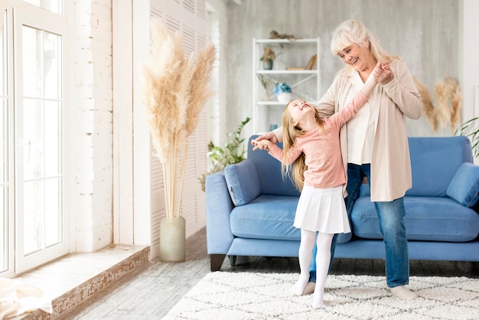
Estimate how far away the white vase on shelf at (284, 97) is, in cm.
648.4
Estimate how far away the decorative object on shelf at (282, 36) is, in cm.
651.6
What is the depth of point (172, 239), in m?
4.03
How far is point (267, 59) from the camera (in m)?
6.51
